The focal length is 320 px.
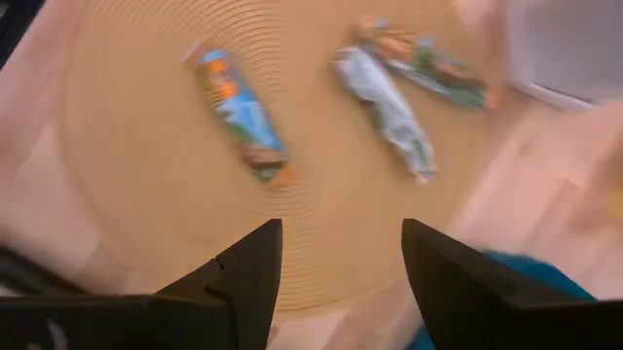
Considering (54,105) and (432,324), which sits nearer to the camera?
(432,324)

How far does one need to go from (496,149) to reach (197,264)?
288 millimetres

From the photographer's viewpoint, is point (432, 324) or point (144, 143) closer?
point (432, 324)

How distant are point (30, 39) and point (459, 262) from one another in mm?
343

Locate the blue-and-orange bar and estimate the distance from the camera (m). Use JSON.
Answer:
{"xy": [243, 116], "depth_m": 0.252}

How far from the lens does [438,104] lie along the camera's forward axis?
0.926 ft

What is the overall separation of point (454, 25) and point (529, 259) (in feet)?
0.75

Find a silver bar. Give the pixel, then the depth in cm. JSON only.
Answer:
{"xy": [384, 102], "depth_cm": 25.4}

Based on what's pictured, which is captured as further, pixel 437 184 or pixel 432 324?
pixel 437 184

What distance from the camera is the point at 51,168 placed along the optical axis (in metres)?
0.26

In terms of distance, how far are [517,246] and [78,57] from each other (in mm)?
420

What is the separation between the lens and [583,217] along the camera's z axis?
11.79 inches

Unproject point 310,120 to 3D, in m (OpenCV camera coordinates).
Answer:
(-0.002, -0.049, 0.272)

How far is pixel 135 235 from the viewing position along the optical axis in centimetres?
26.3

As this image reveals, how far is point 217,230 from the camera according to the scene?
10.56 inches

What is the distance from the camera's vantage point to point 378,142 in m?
0.28

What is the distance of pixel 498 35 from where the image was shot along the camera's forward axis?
28.5cm

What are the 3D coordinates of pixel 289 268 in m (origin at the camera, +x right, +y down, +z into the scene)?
(-0.020, 0.080, 0.275)

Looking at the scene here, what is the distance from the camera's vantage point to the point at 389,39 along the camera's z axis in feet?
0.90
